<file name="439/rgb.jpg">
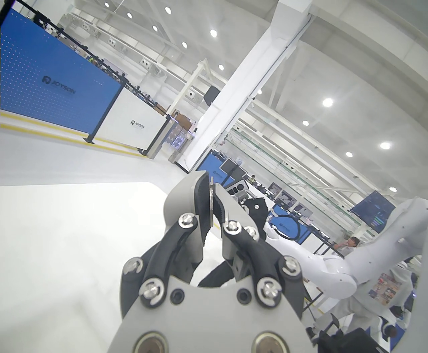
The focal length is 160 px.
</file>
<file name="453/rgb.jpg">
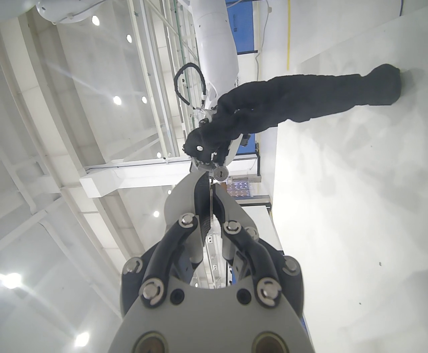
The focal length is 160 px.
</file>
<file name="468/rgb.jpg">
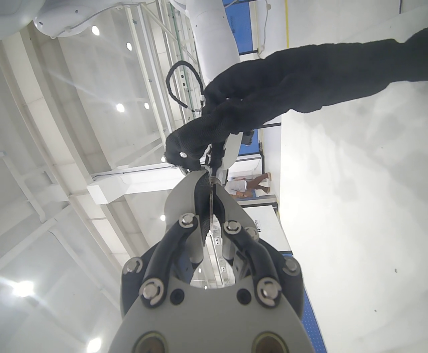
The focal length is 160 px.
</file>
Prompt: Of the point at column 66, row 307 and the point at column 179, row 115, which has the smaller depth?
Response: point at column 66, row 307

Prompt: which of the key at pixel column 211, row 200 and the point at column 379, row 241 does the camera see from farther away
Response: point at column 379, row 241

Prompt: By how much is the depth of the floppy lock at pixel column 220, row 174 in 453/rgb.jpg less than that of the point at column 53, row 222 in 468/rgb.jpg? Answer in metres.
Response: 3.13

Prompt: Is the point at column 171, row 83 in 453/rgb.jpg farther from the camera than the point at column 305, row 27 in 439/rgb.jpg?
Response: yep

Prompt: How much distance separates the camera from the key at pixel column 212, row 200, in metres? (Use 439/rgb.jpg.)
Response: 0.12

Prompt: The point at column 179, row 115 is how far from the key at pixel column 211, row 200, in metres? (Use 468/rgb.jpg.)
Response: 6.18

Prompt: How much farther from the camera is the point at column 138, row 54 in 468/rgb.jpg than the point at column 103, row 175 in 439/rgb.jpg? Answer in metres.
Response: 2.09

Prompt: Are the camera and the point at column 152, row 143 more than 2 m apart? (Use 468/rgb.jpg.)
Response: yep

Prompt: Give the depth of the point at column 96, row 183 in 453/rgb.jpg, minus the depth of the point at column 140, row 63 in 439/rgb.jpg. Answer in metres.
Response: -1.28

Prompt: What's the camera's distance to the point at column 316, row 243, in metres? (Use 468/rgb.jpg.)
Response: 0.38

